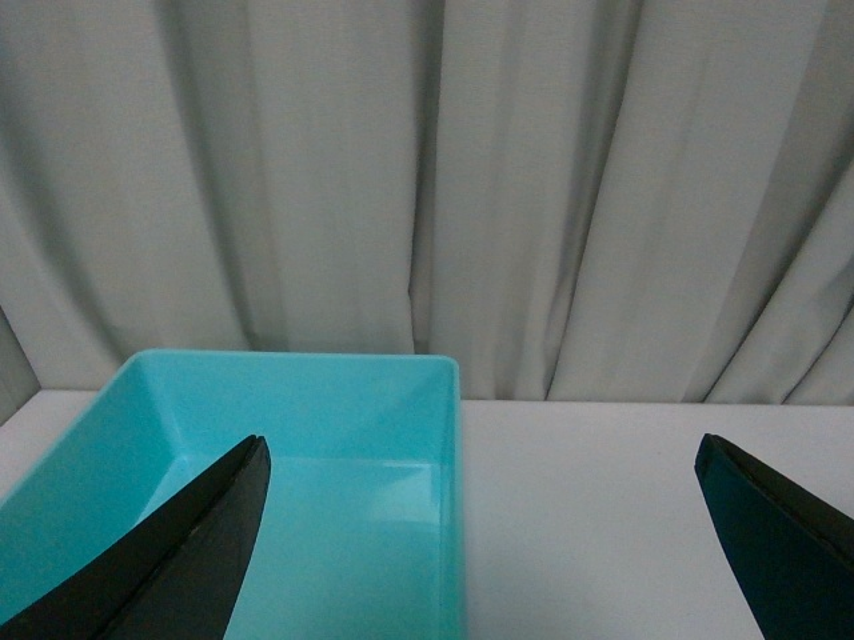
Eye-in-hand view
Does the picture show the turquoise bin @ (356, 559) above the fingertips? no
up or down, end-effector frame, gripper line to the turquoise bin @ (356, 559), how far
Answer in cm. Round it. down by 25 cm
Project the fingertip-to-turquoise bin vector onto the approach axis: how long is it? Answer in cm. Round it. around 16 cm
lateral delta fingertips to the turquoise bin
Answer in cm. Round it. left by 6 cm
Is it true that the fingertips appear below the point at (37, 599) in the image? no
